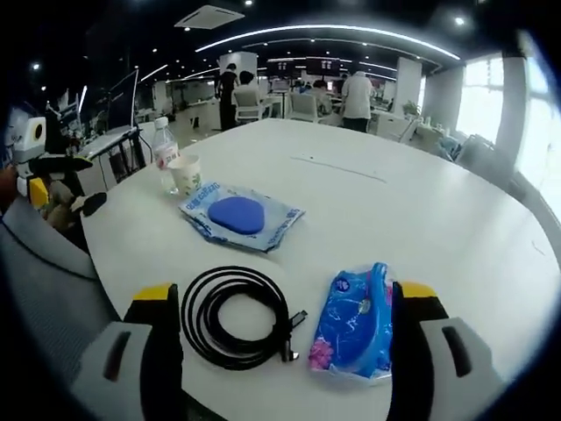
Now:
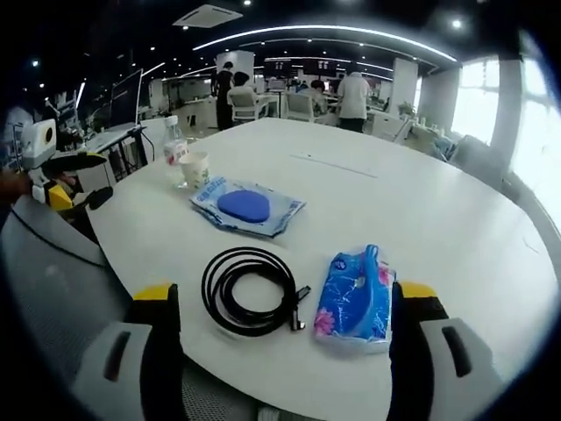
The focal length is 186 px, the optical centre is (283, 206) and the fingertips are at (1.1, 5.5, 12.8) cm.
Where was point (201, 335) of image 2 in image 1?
[186, 361]
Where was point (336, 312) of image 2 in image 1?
[334, 342]
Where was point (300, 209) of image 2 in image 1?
[298, 218]
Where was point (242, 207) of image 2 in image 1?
[234, 216]
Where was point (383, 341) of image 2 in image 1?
[387, 375]
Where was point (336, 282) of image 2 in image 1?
[336, 306]
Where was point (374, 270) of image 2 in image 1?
[381, 293]
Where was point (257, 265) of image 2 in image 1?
[246, 285]
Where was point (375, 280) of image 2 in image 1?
[381, 305]
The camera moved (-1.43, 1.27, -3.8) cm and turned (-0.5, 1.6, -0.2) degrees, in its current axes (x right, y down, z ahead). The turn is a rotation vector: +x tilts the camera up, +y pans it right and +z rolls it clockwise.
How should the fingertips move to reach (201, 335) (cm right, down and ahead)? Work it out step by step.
In image 1: (186, 361)
Lens distortion: too large to triangulate
Estimated depth ≈ 16.2 cm
Right of the camera ≈ -9.7 cm
Down from the camera ≈ 15.0 cm
Offset = (right, down, depth) − fingertips = (-9.7, 15.0, 16.2) − (1.1, 5.5, 12.8) = (-10.8, 9.5, 3.4) cm
Would closing now pinch that exact spot? no
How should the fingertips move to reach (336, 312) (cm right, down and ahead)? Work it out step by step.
In image 1: (334, 342)
Lens distortion: too large to triangulate
Estimated depth ≈ 18.3 cm
Right of the camera ≈ 6.1 cm
Down from the camera ≈ 12.2 cm
Offset = (right, down, depth) − fingertips = (6.1, 12.2, 18.3) − (1.1, 5.5, 12.8) = (5.0, 6.7, 5.5) cm
Would closing now pinch that exact spot? no
